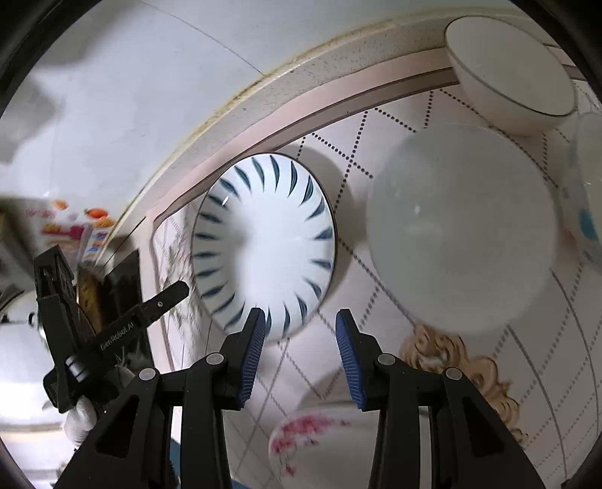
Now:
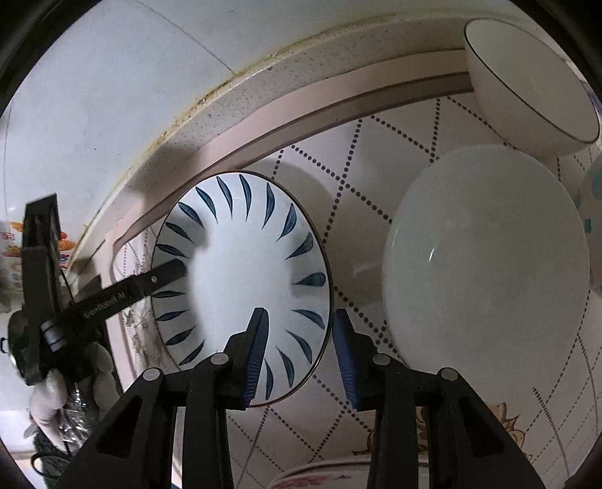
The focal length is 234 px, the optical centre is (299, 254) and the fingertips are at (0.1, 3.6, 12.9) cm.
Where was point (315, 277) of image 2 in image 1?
[326, 232]
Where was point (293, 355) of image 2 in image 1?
[307, 298]
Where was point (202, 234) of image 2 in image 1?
[238, 204]
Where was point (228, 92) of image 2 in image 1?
[259, 90]
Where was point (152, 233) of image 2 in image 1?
[194, 207]
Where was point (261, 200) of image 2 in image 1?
[287, 175]
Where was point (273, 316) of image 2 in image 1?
[293, 264]
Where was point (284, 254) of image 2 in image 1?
[304, 216]
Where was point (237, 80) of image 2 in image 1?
[266, 81]
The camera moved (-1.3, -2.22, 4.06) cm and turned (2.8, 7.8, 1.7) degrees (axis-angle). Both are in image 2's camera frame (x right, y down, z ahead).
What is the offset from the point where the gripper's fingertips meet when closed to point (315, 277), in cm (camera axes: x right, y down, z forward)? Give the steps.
Match in image 1: (326, 232)
Lens distortion: small
With the camera's turn undone = (326, 232) rotated by (-2.8, -7.8, -1.7) degrees = (293, 243)
Disparity in y = 243 - 277 = -34 px
Pixels from centre = 243 - 254 = -11 px
Depth = (focal length * move down - pixels from centre * move ahead) / disparity = (234 * (-2.22) - (-11) * 4.06) / (-34) = (-519.48 - (-44.66)) / (-34) = -474.82 / (-34) = 14.0 cm
Right of the camera = (x - centre x) * depth / focal length = (315 - 299) * 14.0 / 234 = 1.0 cm
Down from the camera = (y - centre y) * depth / focal length = (277 - 254) * 14.0 / 234 = 1.4 cm
Offset = (right, down, depth) - fingertips = (1.0, 1.4, 14.0) - (0.1, 3.6, 12.9) = (0.9, -2.2, 1.1) cm
Would closing now pinch that exact spot? no
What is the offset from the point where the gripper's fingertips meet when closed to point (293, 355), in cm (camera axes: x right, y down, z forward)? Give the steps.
Match in image 1: (307, 298)
Lens distortion: too large to triangulate
Depth by eye ~ 15.1 cm
Right of the camera ~ -0.4 cm
Down from the camera ~ 7.0 cm
Offset = (right, down, depth) - fingertips = (-0.4, 7.0, 15.1) - (0.1, 3.6, 12.9) = (-0.5, 3.4, 2.2) cm
Would closing now pinch that exact spot? no
